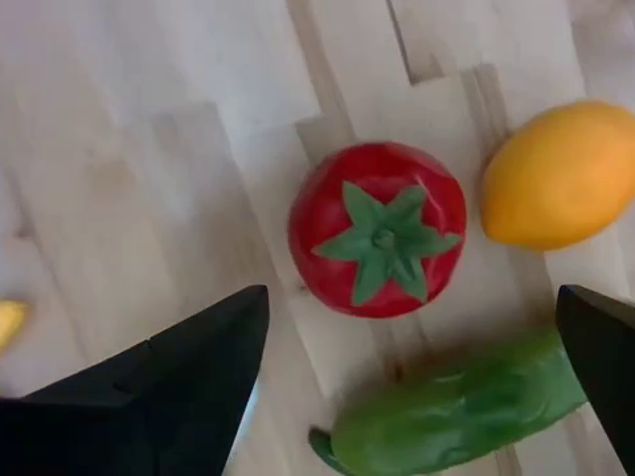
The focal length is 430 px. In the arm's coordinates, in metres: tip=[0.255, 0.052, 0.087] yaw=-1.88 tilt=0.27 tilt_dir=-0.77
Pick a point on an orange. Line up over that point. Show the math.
Orange: at (566, 175)
Where the gripper would land: (400, 276)
Error right in the picture ≈ 0.069 m
Error up in the picture ≈ 0.035 m
Picture right, in the arm's axes = (cos(yaw), sin(yaw)) = (cos(-1.88), sin(-1.88)) = (-0.304, -0.953)
Picture up, in the arm's axes = (-sin(yaw), cos(yaw)) = (0.953, -0.304)
Move = error right * picture right + error up * picture up = 0.069 * (-0.304, -0.953) + 0.035 * (0.953, -0.304) = (0.012, -0.076) m
Target = tip + move = (0.255, 0.052) + (0.012, -0.076) = (0.267, -0.024) m
Distance to move = sqrt(0.012^2 + (-0.076)^2) = 0.077 m
Lined up to begin with (within 0.02 m)? 0.077 >= 0.02, so no
